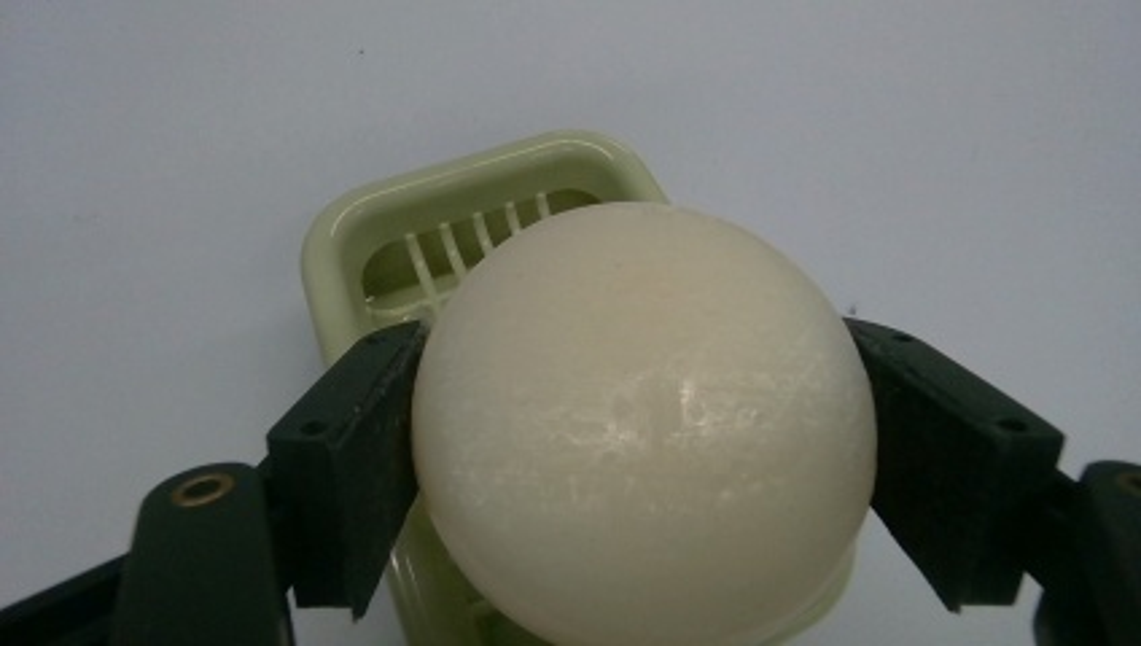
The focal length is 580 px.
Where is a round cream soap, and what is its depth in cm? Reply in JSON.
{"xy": [644, 418], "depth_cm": 6.8}
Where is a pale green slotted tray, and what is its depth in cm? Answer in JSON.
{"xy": [410, 230], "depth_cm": 14.2}
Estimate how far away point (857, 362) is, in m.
0.080
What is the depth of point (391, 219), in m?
0.138
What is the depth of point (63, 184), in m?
0.167
